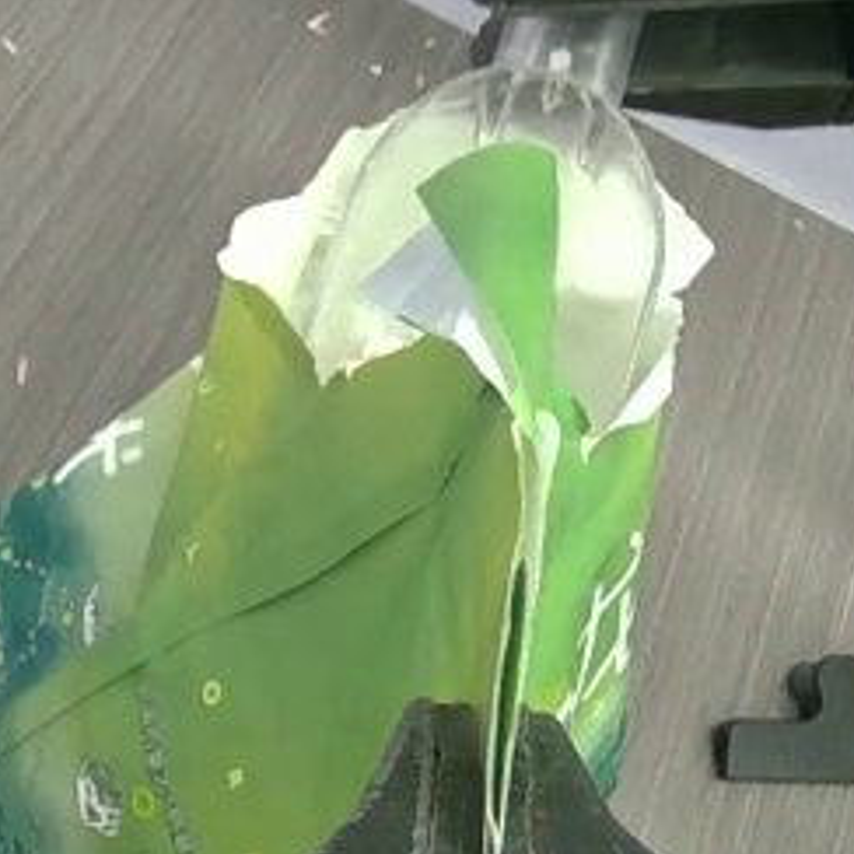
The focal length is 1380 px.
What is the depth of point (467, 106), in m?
0.25
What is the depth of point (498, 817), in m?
0.11
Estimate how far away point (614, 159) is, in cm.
24.9
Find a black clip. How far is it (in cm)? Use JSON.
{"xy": [852, 740], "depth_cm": 47.8}
